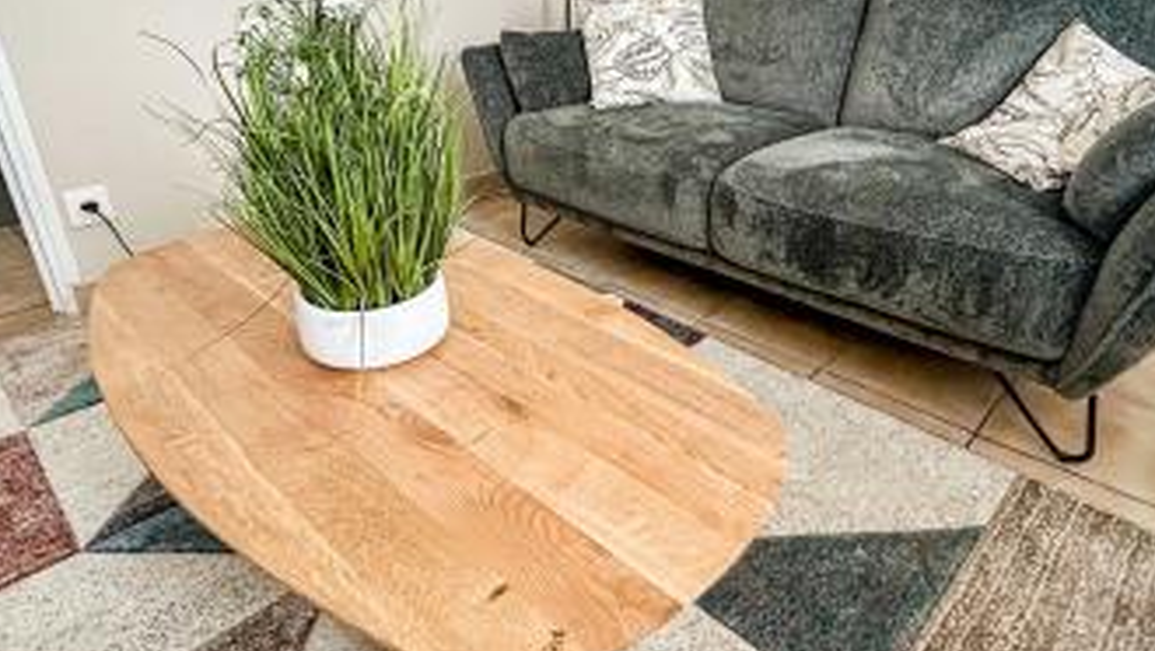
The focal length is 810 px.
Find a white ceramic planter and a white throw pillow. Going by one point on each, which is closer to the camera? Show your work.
White ceramic planter: at (372, 330), depth ≈ 93.8 cm
White throw pillow: at (1069, 106), depth ≈ 145.0 cm
Compare the depths: 93.8 < 145.0
Answer: white ceramic planter
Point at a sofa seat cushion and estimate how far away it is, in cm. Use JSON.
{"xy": [911, 236], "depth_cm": 130.2}
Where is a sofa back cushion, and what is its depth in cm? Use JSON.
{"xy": [1030, 8], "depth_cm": 158.5}
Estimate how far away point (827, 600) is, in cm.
105.9
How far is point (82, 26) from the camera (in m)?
1.661
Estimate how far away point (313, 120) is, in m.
0.862
